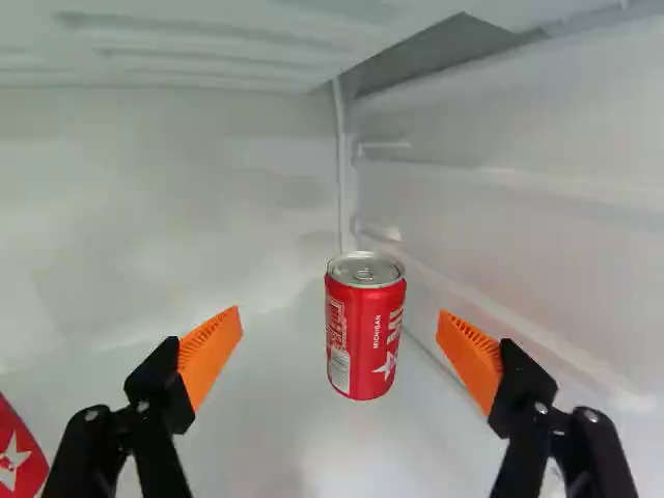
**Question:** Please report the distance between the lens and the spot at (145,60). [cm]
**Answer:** 13.9 centimeters.

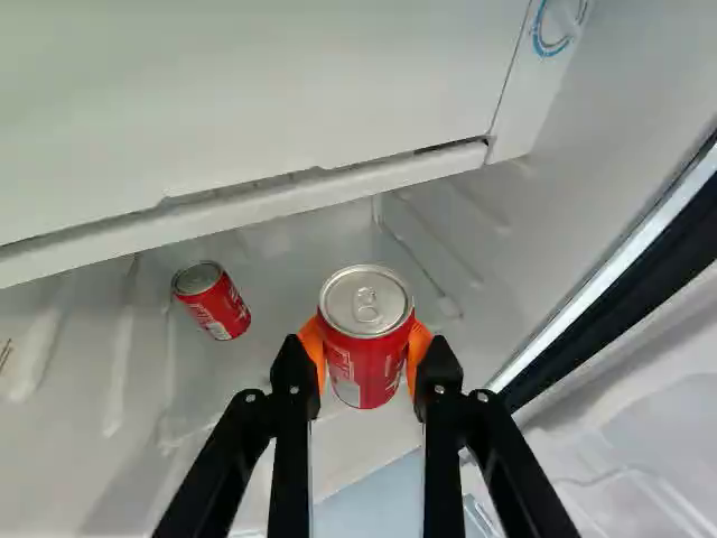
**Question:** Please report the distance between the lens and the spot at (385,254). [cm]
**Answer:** 48.9 centimeters.

